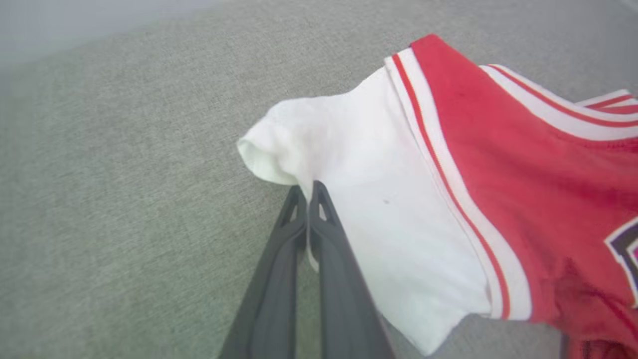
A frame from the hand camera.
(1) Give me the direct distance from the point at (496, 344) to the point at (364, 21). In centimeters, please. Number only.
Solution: 24.4
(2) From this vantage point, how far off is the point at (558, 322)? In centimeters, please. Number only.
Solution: 11.9
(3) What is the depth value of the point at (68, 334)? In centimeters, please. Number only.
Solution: 10.3
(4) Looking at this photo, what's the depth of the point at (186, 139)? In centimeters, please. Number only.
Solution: 14.9
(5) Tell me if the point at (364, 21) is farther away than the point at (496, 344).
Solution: Yes
